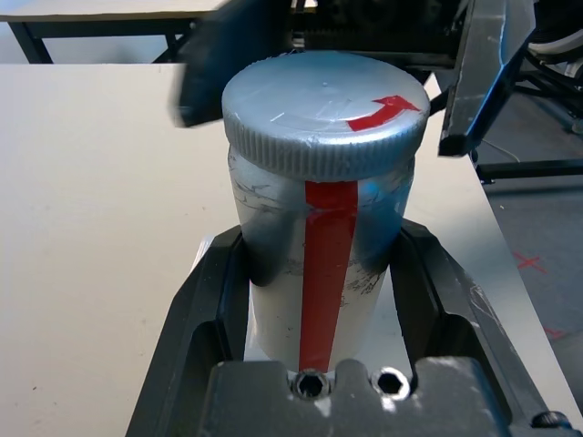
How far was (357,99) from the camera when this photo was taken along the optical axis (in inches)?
3.44

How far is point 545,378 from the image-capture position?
0.220m

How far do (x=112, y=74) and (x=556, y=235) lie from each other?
1.430 meters

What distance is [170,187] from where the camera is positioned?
1.203ft

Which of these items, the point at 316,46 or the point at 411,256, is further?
the point at 316,46

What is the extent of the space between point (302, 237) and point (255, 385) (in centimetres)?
4.2

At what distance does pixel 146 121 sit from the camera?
47.1cm

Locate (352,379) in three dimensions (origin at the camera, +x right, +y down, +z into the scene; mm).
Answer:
(10, 27, 61)

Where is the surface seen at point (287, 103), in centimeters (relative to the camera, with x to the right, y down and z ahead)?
(-0.2, -2.8, 8.7)

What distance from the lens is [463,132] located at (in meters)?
0.087

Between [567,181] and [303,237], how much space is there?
1.808m

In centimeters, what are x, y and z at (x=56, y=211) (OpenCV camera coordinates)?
(-22.2, -0.8, 33.3)

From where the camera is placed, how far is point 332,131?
3.09 inches

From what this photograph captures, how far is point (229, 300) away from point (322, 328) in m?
0.044

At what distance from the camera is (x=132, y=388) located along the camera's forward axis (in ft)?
0.708

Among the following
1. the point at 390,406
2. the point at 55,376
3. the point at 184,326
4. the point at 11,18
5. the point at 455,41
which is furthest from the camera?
the point at 11,18

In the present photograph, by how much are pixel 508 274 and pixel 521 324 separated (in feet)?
0.149

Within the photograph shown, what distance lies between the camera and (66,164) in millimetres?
393

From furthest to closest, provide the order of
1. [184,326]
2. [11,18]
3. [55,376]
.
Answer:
[11,18]
[55,376]
[184,326]

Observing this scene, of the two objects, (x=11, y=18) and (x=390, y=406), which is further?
(x=11, y=18)

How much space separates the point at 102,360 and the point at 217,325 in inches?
7.54

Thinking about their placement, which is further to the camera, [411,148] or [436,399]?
[411,148]

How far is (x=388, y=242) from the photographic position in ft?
0.347
